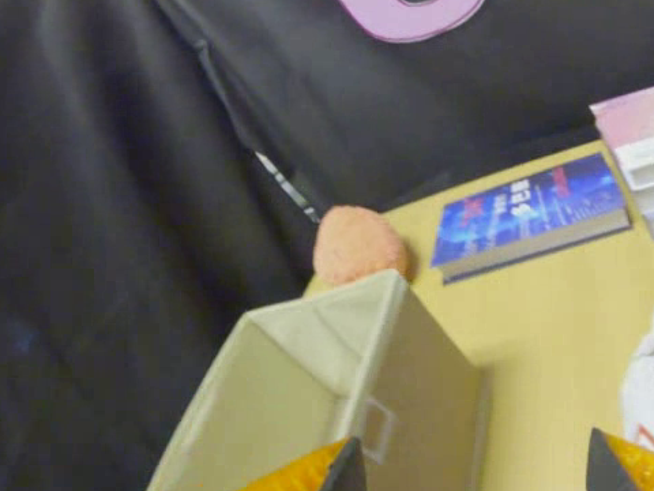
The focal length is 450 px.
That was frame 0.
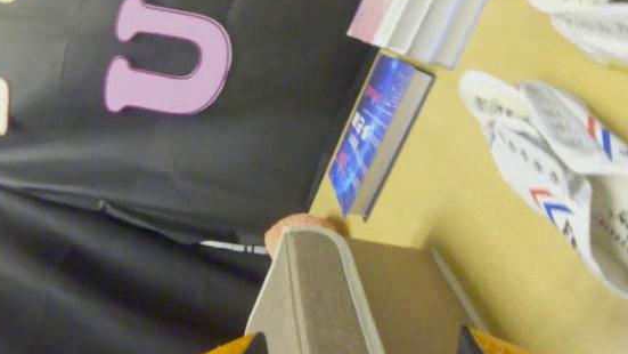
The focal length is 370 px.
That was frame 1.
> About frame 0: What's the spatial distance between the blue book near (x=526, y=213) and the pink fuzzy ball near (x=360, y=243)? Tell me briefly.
approx 9.4 in
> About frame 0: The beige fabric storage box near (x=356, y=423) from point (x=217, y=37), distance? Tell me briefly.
That's roughly 37.4 in.
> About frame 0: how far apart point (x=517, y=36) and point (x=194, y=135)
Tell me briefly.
I'd say 26.5 in.
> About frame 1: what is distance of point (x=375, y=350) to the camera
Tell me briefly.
Somewhere near 8.8 in.
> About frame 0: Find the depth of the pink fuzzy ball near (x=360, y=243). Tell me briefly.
Close to 25.3 in.
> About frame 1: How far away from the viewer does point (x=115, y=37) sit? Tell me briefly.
Looks like 30.0 in.
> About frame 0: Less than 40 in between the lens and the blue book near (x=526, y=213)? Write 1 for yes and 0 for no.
1
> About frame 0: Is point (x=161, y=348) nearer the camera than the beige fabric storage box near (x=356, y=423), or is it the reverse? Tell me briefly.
Looks like the beige fabric storage box near (x=356, y=423).
